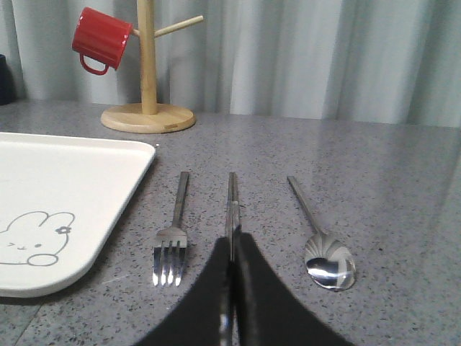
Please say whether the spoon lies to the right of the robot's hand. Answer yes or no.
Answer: yes
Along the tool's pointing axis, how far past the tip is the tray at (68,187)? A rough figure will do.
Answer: 0.22 m
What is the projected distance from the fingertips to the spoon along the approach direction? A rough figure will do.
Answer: 0.12 m
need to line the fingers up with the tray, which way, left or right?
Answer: left
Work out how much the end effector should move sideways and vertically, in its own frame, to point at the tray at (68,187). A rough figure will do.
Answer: left: 0.16 m / down: 0.07 m
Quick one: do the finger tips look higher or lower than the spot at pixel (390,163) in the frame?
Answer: lower
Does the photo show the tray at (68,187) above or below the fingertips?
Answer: above
